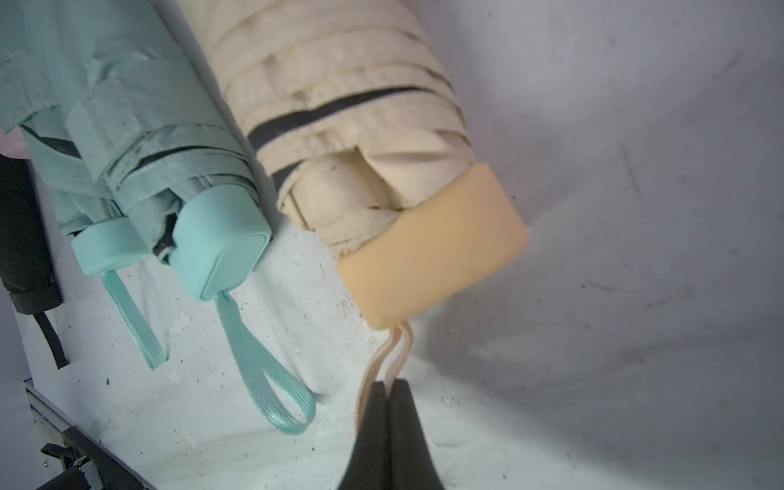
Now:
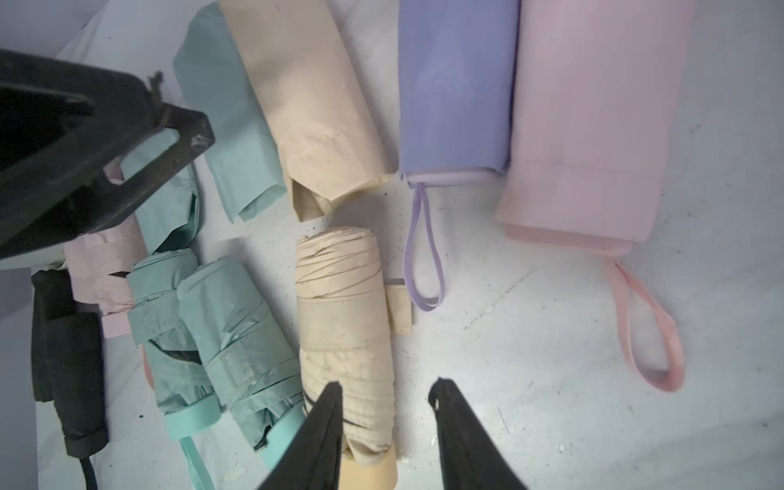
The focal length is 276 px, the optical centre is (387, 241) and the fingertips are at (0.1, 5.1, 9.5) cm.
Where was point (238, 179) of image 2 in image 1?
out of view
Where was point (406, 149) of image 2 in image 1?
out of view
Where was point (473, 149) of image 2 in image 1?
out of view
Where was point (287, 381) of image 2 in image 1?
[206, 152]
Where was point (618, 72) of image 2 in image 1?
out of view
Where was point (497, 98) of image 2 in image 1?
out of view
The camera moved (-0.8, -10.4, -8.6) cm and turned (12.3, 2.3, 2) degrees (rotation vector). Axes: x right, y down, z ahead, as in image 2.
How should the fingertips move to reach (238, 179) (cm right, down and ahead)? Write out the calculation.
In image 1: out of view, so can't triangulate
Estimated depth: about 22.8 cm
Right of the camera: about -12.4 cm
Down from the camera: about -4.8 cm
From the fingertips = (right, down, depth) - fingertips = (-12.4, -4.8, 22.8) - (0.1, 5.1, 9.5) = (-12.5, -9.9, 13.3) cm
Would closing now pinch that exact spot? no
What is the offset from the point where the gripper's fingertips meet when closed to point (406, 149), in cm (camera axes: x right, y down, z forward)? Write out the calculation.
In image 1: out of view, so can't triangulate
Estimated depth: about 14.2 cm
Right of the camera: about 1.0 cm
Down from the camera: about -4.4 cm
From the fingertips = (right, down, depth) - fingertips = (1.0, -4.4, 14.2) - (0.1, 5.1, 9.5) = (0.9, -9.5, 4.7) cm
Would closing now pinch that exact spot? no
